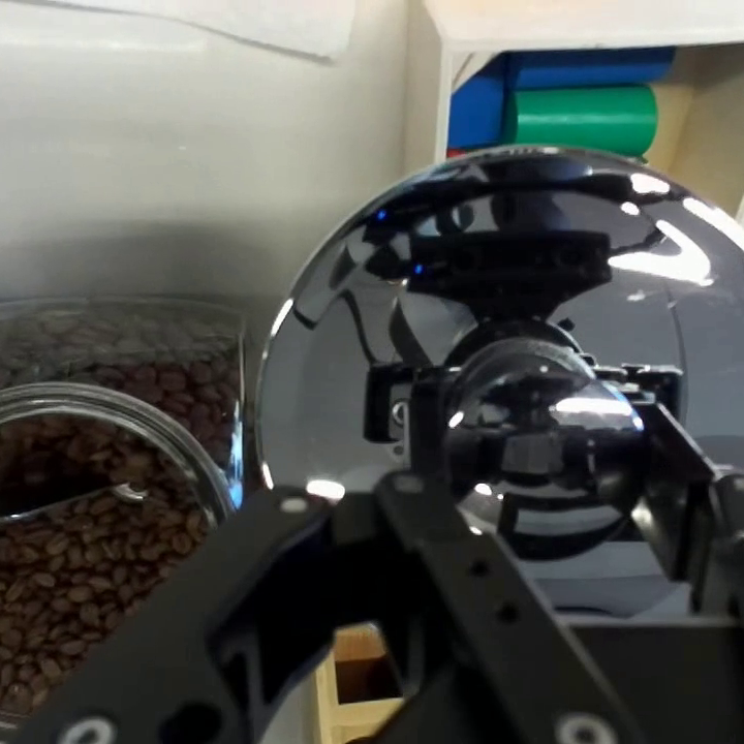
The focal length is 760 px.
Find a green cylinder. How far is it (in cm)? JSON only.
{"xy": [572, 117], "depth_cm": 29.6}
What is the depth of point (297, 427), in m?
0.20
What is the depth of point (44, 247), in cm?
34.2
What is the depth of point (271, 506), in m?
0.12
